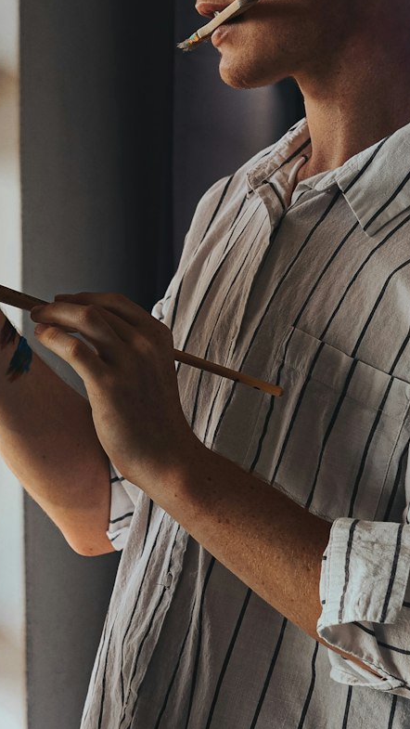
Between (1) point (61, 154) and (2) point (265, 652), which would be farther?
(1) point (61, 154)

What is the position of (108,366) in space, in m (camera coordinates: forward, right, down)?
(0.83, -0.06, 0.00)

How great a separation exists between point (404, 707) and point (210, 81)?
0.92 metres

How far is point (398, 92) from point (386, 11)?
6 cm

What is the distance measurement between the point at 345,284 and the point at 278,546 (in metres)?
0.25

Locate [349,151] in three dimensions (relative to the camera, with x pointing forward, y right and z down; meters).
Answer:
(1.02, 0.12, -0.17)

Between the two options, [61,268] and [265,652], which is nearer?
[265,652]

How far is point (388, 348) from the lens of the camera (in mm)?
929

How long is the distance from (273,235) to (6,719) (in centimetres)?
91

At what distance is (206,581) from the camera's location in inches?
38.7

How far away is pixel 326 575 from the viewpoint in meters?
0.78

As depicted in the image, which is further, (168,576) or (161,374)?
(168,576)

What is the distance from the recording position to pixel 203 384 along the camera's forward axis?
107 cm

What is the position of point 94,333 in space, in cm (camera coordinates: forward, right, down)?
(84, -7, -2)

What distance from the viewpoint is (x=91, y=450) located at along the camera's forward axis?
3.75 ft

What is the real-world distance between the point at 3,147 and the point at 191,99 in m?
0.25

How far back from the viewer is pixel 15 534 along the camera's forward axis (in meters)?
1.62

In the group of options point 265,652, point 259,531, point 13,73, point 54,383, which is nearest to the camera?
point 259,531

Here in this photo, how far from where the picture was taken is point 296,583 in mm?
809

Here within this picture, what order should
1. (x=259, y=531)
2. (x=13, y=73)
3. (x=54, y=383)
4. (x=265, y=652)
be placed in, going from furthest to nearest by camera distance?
(x=13, y=73) > (x=54, y=383) > (x=265, y=652) > (x=259, y=531)

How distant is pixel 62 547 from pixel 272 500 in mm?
888

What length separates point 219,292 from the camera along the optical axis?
3.56ft

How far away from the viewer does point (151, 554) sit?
1032mm
